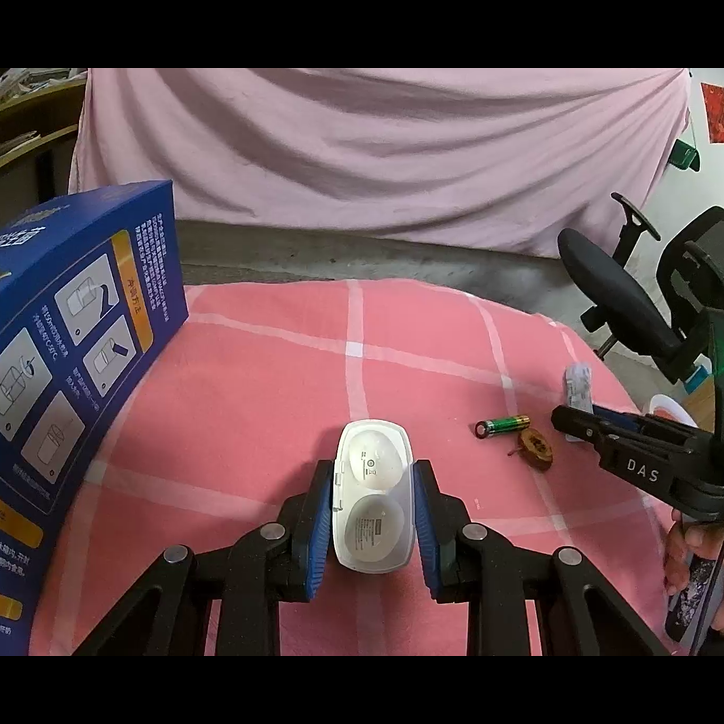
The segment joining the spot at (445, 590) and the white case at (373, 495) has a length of 5.0 centimetres.
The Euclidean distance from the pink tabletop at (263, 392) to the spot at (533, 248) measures 109.1 centimetres.
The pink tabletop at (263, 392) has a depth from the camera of 14.1 centimetres.
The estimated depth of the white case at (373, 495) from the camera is 10.6 centimetres.
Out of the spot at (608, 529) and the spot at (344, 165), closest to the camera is the spot at (608, 529).
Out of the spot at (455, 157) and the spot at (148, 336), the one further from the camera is the spot at (455, 157).
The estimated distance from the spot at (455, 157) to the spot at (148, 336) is 90.1 centimetres.
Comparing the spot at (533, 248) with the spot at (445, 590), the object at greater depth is the spot at (533, 248).
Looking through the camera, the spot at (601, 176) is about 71.5 centimetres away.
